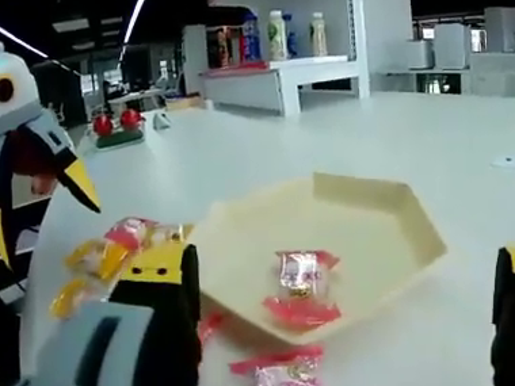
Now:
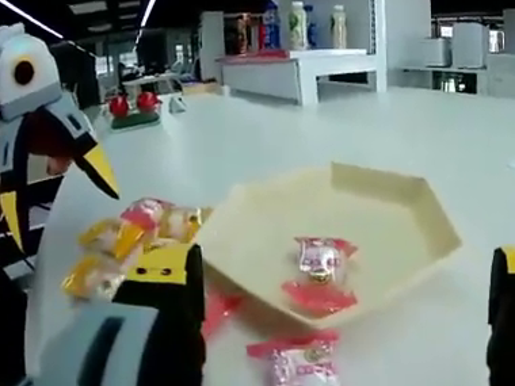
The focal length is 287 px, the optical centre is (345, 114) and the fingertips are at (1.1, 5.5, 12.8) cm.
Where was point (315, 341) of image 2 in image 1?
[298, 357]
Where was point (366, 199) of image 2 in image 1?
[349, 209]
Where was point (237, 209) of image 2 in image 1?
[217, 227]
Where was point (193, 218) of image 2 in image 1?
[175, 236]
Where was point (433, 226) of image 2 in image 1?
[417, 233]
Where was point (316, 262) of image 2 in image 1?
[296, 276]
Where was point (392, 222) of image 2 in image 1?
[376, 231]
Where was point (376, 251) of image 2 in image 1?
[359, 261]
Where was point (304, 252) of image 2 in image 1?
[284, 267]
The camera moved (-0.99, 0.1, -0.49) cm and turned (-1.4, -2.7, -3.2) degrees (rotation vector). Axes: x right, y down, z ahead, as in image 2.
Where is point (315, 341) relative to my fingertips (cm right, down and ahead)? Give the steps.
Same point in image 1: (298, 357)
Lens distortion: too large to triangulate
Estimated depth ≈ 11.5 cm
Right of the camera ≈ -1.6 cm
Down from the camera ≈ 12.0 cm
From the fingertips = (right, down, depth) − fingertips = (-1.6, 12.0, 11.5) − (1.1, 5.5, 12.8) = (-2.7, 6.5, -1.3) cm
If I closed now, would that point be between the fingertips? no
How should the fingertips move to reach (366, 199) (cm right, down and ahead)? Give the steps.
Same point in image 1: (349, 209)
Lens distortion: small
Without the rotation = (349, 209) rotated by (1.4, 2.7, 3.2) degrees = (357, 202)
Parallax in x = 357 − 366 = -9 px, too small to triangulate
Estimated depth ≈ 28.7 cm
Right of the camera ≈ 2.2 cm
Down from the camera ≈ 8.8 cm
From the fingertips = (right, down, depth) − fingertips = (2.2, 8.8, 28.7) − (1.1, 5.5, 12.8) = (1.1, 3.3, 15.9) cm
If I closed now, would that point be between the fingertips? no
